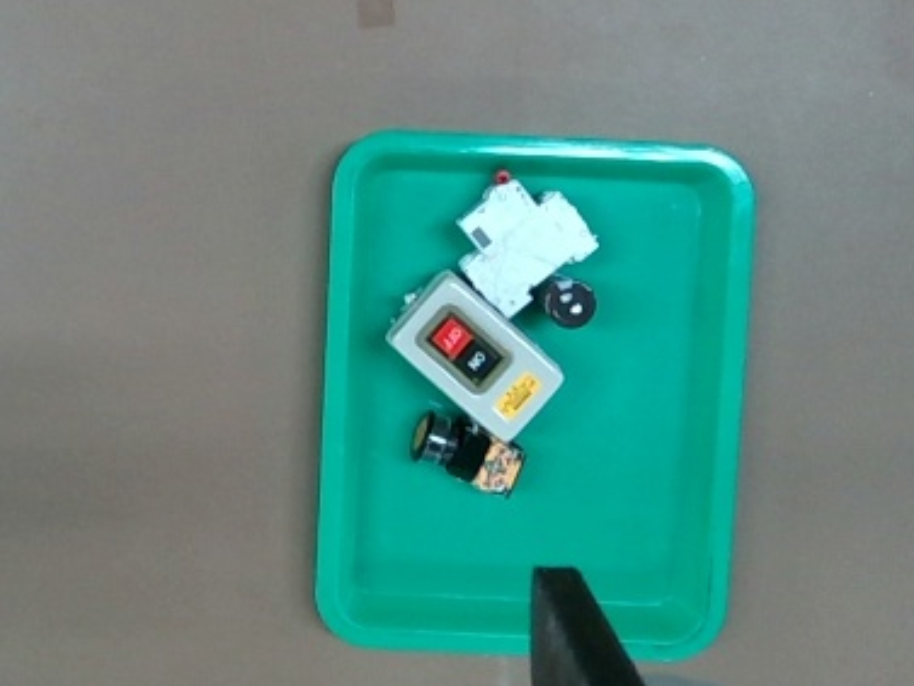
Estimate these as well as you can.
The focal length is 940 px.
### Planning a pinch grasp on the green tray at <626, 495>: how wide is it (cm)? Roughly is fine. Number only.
26

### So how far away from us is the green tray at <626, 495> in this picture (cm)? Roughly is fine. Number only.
62

